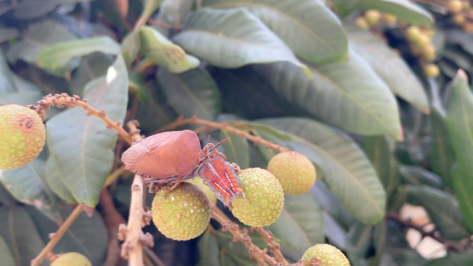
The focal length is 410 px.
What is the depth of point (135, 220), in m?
0.09
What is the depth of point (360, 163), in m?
0.17
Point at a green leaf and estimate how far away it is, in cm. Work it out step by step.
Location: (90, 135)
Opposite edges: (71, 192), (119, 54)
Size in the image = sqrt((119 - 71)**2 + (192 - 54)**2) = 146 px
True size ~ 4.3 cm
Distance from the camera = focal length * true size / size in the image = 410 * 4.3 / 146 = 12.1 cm
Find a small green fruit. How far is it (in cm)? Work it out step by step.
Location: (181, 211)
Opposite edges: (152, 213), (211, 210)
Size in the image = sqrt((211 - 152)**2 + (213 - 210)**2) = 59 px
True size ~ 1.3 cm
Distance from the camera = focal length * true size / size in the image = 410 * 1.3 / 59 = 9.0 cm
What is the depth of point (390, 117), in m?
0.16
